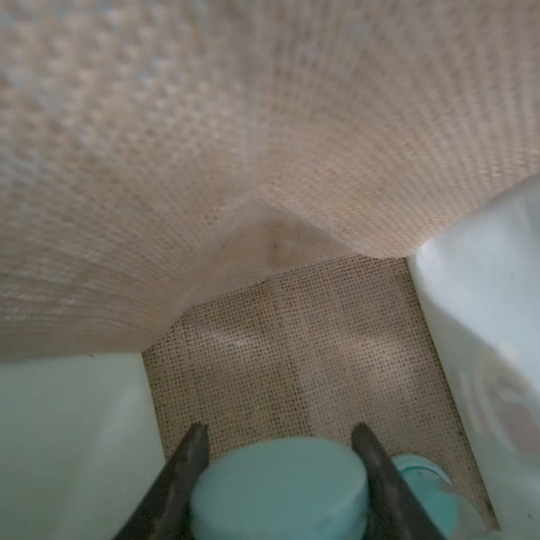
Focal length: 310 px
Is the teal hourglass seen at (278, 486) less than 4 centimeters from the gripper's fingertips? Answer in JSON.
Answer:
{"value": true}
